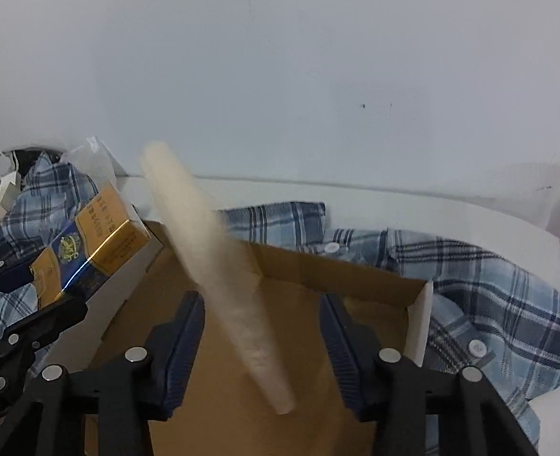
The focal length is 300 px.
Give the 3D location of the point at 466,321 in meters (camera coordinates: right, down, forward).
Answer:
(0.115, 0.056, 0.146)

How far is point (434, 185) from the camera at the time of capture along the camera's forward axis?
11.00 inches

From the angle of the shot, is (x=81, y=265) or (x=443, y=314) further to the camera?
(x=443, y=314)

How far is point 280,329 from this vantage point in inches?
7.46

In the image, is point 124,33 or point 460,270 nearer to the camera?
point 460,270

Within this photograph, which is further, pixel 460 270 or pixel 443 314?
pixel 460 270

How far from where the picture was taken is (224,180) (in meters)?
0.38

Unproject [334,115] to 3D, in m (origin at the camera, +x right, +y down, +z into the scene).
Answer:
(0.054, -0.107, 0.266)

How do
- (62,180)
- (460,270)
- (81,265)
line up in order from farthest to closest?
(62,180) → (460,270) → (81,265)

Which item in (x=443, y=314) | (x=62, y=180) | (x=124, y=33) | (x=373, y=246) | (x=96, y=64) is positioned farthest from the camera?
(x=62, y=180)

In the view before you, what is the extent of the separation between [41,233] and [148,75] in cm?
25.4

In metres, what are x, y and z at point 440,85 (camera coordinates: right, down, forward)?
(0.141, -0.120, 0.204)

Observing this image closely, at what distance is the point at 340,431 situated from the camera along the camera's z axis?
13.6cm

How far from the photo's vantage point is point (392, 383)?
67 millimetres

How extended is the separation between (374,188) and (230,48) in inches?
8.30

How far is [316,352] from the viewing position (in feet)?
0.56

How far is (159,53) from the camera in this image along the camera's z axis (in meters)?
0.27

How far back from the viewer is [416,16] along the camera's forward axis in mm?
169

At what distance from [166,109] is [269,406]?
33.5 centimetres

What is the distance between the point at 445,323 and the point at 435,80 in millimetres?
192

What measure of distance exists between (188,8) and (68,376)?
0.998 ft

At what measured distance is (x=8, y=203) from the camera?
13.01 inches

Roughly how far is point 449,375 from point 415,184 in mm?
254
